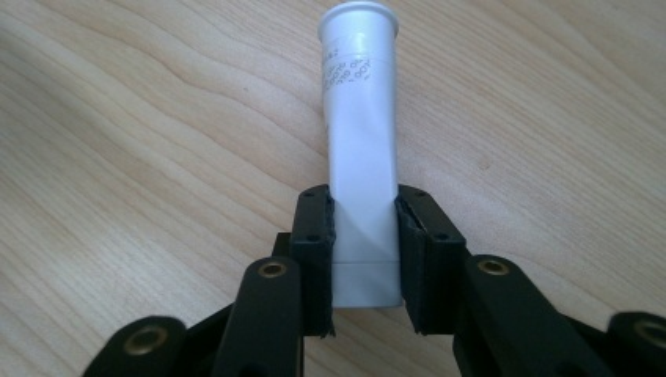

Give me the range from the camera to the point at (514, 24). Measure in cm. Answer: 15.3 cm
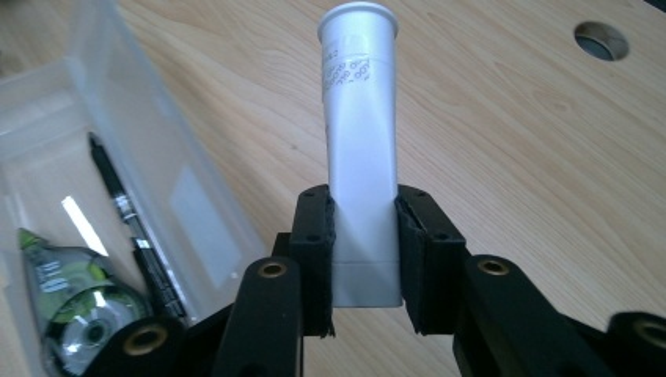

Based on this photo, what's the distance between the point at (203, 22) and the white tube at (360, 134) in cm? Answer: 25.3 cm
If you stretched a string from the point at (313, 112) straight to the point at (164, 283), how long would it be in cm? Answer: 14.9 cm
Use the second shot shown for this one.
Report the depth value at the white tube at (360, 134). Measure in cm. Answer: 9.2 cm
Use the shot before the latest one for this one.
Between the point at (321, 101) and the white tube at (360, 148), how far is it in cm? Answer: 6.6 cm
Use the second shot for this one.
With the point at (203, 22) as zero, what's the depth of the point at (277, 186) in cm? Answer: -5.6 cm
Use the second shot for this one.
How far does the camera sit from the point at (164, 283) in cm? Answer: 19.2 cm
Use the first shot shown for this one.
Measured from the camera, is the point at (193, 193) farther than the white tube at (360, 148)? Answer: Yep
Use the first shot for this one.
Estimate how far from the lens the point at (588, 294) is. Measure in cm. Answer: 12.3 cm
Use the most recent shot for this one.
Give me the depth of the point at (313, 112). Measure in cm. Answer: 25.2 cm
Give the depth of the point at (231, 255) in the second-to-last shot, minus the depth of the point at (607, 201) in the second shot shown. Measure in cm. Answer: -11.6 cm
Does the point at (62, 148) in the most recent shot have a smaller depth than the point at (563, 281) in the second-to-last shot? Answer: Nope
